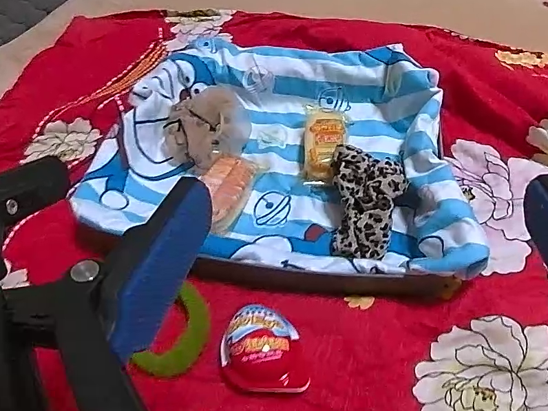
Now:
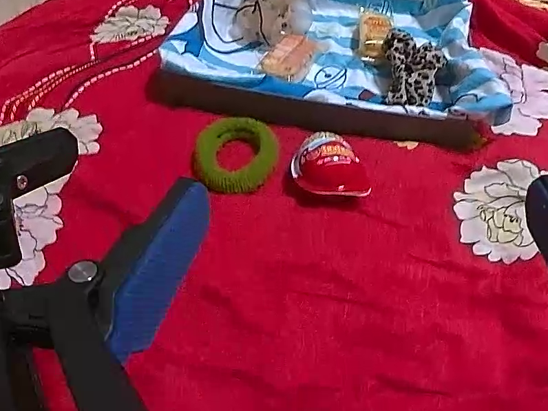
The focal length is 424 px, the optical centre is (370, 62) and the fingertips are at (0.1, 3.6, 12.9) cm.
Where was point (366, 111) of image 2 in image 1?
[307, 273]
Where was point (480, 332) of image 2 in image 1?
out of view
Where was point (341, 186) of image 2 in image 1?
[278, 376]
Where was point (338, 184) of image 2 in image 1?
[273, 376]
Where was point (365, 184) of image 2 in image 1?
[305, 372]
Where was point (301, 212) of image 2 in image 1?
[236, 403]
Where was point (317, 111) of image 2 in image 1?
[249, 273]
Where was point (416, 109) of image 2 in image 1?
[367, 264]
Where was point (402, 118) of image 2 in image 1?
[350, 279]
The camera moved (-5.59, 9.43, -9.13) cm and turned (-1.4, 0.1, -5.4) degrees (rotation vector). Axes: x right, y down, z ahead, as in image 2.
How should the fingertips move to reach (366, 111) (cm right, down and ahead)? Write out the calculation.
Same point in image 1: (307, 273)
Lens distortion: too large to triangulate
Estimated depth ≈ 36.6 cm
Right of the camera = (x − centre x) × depth / focal length = (366 − 370) × 36.6 / 424 = -0.3 cm
Down from the camera = (y − centre y) × depth / focal length = (111 − 62) × 36.6 / 424 = 4.2 cm
Offset = (right, down, depth) − fingertips = (-0.3, 4.2, 36.6) − (0.1, 3.6, 12.9) = (-0.4, 0.6, 23.7) cm
Between the fingers? no
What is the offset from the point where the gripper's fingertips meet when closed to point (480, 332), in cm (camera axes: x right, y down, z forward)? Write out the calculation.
Same point in image 1: out of view, so can't triangulate
Estimated depth ≈ 22.7 cm
Right of the camera ≈ 7.1 cm
Down from the camera ≈ 17.4 cm
Offset = (right, down, depth) − fingertips = (7.1, 17.4, 22.7) − (0.1, 3.6, 12.9) = (7.0, 13.8, 9.8) cm
Between the fingers? no
